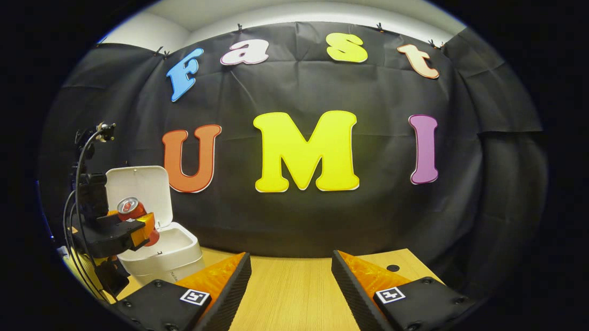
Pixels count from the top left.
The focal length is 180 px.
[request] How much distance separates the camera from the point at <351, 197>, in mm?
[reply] 592 millimetres
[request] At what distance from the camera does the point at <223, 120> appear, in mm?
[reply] 648 millimetres
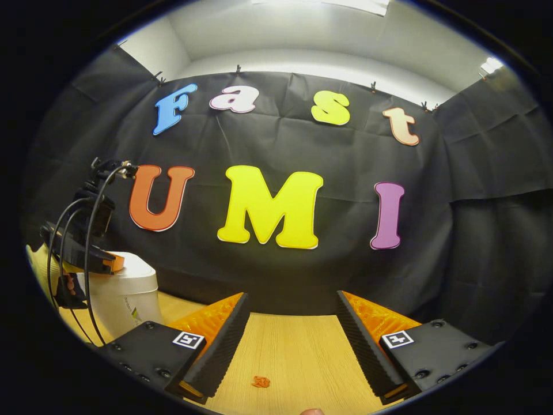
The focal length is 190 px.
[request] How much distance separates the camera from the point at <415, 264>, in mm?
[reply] 637 millimetres
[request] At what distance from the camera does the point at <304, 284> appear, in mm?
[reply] 657 millimetres
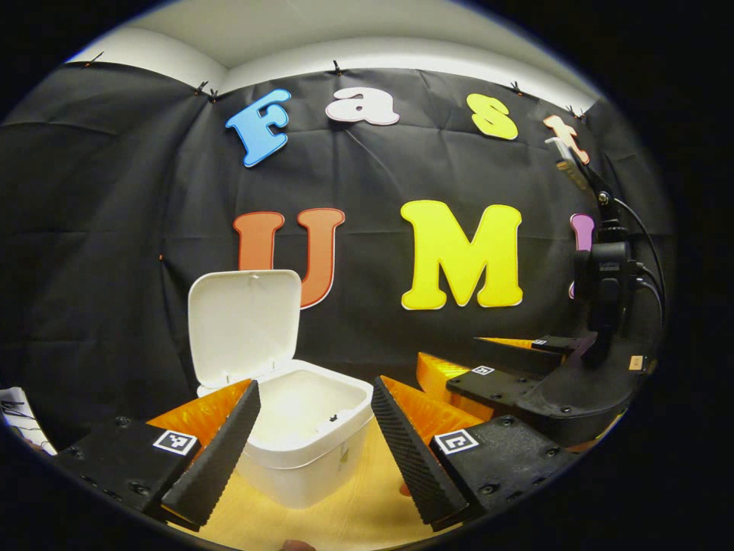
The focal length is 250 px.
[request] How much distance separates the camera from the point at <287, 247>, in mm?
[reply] 594 millimetres
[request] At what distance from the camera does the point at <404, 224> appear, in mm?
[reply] 585 millimetres
